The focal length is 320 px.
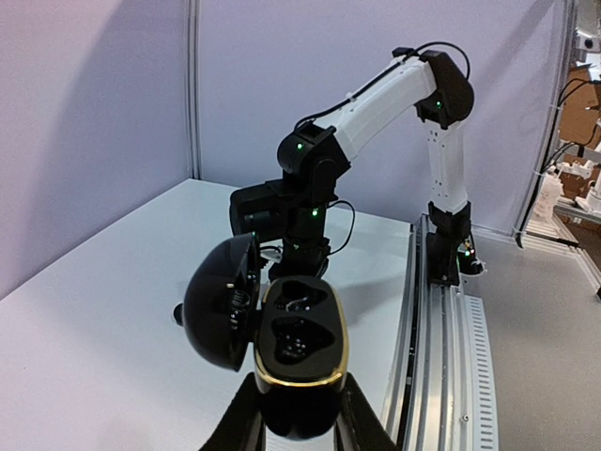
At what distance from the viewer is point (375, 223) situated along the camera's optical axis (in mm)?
808

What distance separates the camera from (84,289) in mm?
505

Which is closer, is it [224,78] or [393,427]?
[393,427]

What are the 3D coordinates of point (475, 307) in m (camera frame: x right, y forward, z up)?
(0.338, 0.531, -0.165)

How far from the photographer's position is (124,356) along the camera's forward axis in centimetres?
39.6

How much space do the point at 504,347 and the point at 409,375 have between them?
195 mm

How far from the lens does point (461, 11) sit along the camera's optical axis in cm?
58.9

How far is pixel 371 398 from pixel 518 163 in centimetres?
69.9

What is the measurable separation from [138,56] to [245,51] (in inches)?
11.86

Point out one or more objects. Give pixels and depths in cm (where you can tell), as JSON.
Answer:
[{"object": "charging case", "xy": [300, 409], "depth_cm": 6.6}, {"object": "thin gold band", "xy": [342, 349]}]

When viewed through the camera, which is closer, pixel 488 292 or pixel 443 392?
pixel 443 392

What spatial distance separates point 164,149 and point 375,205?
2.097 feet

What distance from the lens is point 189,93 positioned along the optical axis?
0.916 metres

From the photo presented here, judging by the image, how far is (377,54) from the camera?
71.2 centimetres

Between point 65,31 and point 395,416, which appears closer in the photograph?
point 395,416

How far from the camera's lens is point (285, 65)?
31.62 inches

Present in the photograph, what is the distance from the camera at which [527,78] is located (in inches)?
23.53

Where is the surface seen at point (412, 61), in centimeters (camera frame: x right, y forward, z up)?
(15.7, 38.2, 21.8)
